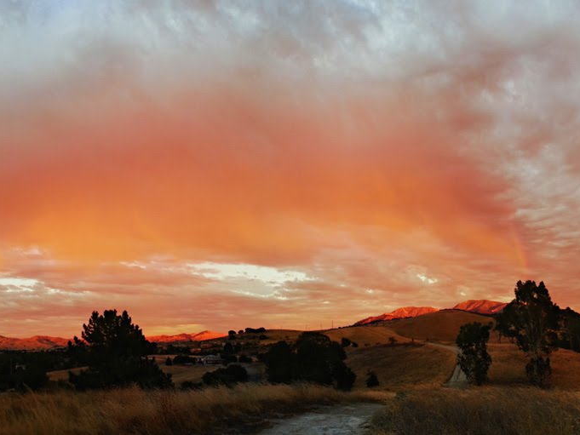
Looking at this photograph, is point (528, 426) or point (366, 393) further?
point (366, 393)

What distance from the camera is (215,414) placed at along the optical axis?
14575mm

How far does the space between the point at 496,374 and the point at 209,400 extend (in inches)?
2303

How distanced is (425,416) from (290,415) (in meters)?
5.18

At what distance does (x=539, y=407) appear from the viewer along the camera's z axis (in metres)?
13.4

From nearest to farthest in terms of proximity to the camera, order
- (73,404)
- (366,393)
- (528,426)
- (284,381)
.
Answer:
(528,426) → (73,404) → (366,393) → (284,381)

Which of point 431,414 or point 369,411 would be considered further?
point 369,411

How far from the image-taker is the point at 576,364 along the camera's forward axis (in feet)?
217

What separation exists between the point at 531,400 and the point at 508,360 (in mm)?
63478

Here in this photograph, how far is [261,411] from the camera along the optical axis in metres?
16.9

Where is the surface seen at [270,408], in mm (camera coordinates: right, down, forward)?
(-781, 7371, 17943)

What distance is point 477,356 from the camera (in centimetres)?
5537

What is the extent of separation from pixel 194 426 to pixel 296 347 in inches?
1491

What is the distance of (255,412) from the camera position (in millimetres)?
16486

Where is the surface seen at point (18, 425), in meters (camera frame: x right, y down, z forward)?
(-6.07, 4.65, 10.17)

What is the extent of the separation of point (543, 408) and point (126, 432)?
11.1 metres

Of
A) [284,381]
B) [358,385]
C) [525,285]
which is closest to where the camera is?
[284,381]

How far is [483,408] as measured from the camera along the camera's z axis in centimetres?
1372

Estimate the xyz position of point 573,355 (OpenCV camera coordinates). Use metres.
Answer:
(41.74, 20.46, 70.53)

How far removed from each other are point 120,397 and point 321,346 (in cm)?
3569

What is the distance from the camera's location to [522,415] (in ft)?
39.8

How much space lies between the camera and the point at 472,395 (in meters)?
17.8

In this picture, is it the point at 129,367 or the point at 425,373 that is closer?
the point at 129,367
